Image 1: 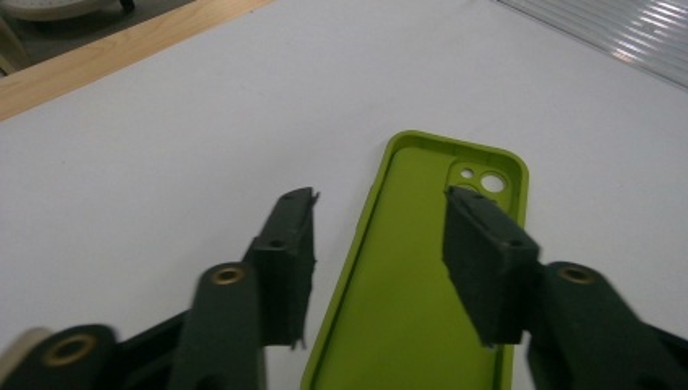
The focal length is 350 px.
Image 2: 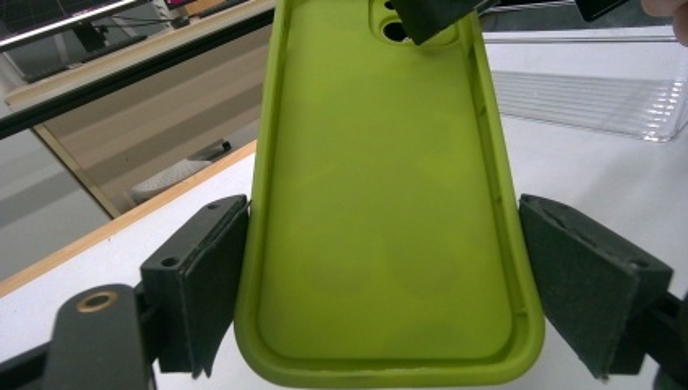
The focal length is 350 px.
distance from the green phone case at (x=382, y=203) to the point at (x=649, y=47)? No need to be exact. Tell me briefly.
Approximately 0.43 m.
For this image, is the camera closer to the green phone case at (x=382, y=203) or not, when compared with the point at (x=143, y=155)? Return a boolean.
True
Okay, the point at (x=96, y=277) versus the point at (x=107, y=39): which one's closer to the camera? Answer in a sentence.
The point at (x=96, y=277) sits closer.
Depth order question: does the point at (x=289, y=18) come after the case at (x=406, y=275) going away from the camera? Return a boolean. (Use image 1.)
True
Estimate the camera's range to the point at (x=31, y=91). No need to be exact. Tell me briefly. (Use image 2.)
Roughly 1.07 m from the viewpoint.
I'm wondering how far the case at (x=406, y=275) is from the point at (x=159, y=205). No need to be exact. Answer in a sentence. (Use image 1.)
The distance is about 0.14 m.
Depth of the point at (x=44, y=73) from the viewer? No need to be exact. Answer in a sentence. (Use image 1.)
I'd say 0.30 m.
